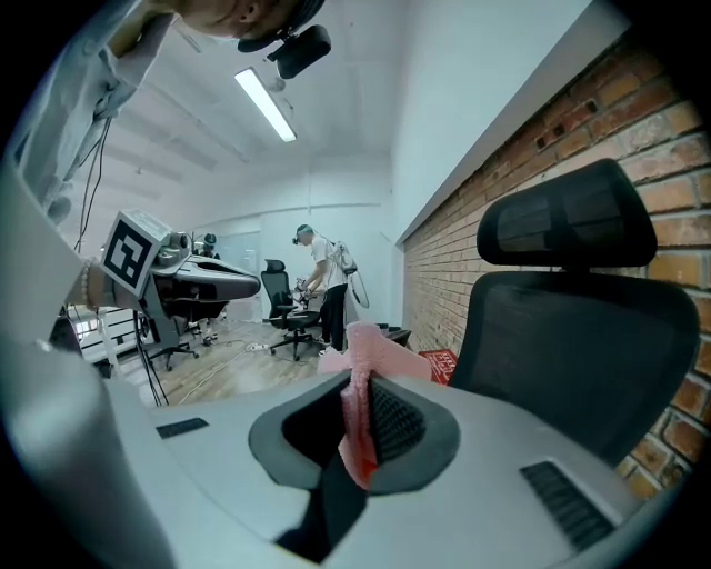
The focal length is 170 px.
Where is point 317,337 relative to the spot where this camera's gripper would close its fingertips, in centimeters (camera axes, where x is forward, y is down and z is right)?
(220.7, 73.4, -58.3)

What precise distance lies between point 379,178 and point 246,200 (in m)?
2.640

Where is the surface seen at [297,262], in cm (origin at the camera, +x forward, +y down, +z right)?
(286.5, -35.5, -108.2)

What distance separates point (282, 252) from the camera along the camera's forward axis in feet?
9.451

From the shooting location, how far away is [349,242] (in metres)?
2.729

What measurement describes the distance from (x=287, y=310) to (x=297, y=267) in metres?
1.336

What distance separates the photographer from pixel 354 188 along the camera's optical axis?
2630mm

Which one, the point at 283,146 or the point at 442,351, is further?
the point at 283,146

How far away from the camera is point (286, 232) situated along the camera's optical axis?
9.299 feet

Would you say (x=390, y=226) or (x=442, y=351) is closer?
(x=442, y=351)

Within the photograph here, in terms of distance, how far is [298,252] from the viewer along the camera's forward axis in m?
2.848

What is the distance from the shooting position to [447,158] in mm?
612

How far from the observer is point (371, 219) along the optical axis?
8.718ft

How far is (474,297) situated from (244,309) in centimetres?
381.9

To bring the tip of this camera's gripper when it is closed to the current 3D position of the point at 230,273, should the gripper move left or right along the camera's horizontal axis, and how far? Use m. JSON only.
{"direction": "left", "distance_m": 0.154}

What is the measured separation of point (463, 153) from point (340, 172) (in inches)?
105.67

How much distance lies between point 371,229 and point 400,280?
3.134ft

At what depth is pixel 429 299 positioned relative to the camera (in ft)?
4.353

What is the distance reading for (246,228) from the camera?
290.7cm

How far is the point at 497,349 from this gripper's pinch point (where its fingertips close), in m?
0.413

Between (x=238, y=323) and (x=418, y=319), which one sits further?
(x=238, y=323)

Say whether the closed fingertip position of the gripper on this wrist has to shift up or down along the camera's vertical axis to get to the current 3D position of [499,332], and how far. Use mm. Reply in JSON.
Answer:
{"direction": "down", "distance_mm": 69}

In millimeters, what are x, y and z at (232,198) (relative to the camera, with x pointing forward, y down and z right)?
(2831, -1785, -2648)

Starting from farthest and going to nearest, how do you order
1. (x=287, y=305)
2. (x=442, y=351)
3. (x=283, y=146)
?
1. (x=283, y=146)
2. (x=287, y=305)
3. (x=442, y=351)

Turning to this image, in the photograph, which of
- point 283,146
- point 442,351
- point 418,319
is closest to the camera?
point 442,351

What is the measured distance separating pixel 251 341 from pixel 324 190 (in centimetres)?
271.3

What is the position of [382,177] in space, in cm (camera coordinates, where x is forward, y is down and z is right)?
(256.7, -180.1, 42.0)
